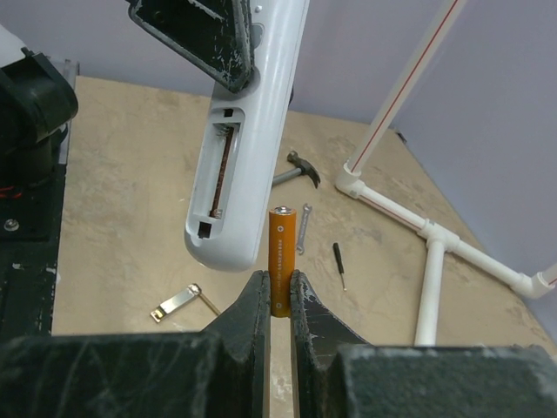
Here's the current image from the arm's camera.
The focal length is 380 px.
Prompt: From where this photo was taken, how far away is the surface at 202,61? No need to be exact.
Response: Its depth is about 7 inches.

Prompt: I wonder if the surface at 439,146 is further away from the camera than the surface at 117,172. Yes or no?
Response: Yes

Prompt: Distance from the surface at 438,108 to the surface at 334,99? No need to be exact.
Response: ~10 inches

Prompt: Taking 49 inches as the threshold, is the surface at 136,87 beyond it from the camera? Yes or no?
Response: No

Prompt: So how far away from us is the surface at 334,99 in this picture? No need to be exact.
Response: Its depth is about 34 inches.

